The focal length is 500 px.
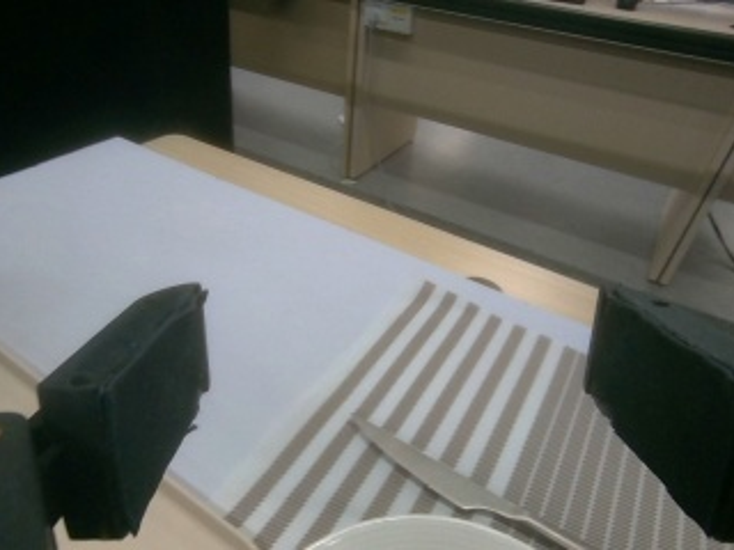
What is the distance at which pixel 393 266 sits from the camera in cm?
50.9

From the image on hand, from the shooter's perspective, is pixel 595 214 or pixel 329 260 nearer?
pixel 329 260

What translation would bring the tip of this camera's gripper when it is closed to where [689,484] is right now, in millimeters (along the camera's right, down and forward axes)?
(41, 24, -40)

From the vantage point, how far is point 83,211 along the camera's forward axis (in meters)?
0.542

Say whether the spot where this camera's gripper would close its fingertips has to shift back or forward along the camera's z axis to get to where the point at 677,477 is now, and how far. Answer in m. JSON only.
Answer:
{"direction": "back", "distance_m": 0.037}

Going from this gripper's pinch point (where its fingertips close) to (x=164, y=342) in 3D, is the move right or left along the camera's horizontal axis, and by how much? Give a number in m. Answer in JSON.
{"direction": "left", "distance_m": 0.037}

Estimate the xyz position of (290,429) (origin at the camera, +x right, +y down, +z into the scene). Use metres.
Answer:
(-0.054, 0.109, 0.350)

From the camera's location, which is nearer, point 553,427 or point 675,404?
point 675,404

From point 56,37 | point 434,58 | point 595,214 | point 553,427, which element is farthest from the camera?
point 595,214

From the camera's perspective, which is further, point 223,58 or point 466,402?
point 223,58

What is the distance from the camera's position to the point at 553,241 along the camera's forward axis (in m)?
1.898

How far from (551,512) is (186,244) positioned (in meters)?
0.404

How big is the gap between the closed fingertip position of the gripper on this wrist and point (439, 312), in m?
0.352

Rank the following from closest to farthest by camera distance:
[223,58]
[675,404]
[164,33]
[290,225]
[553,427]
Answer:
1. [675,404]
2. [553,427]
3. [290,225]
4. [164,33]
5. [223,58]

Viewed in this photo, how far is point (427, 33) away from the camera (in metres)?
1.663

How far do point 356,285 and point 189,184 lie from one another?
27.3 centimetres

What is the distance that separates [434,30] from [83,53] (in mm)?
1082

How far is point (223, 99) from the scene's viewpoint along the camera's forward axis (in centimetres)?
150.3

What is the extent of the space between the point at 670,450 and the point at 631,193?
2.485 metres

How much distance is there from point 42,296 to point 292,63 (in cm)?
174.8

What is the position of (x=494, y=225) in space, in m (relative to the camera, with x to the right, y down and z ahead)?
(0.495, -0.192, 1.960)

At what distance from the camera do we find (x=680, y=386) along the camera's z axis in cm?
7.4

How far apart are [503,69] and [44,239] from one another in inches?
59.20

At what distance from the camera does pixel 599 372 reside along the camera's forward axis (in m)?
0.093

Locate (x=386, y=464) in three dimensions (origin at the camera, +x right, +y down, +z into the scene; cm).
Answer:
(1.3, 12.7, 33.4)

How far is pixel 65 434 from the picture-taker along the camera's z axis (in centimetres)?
6.1

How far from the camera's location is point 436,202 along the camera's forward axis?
6.756ft
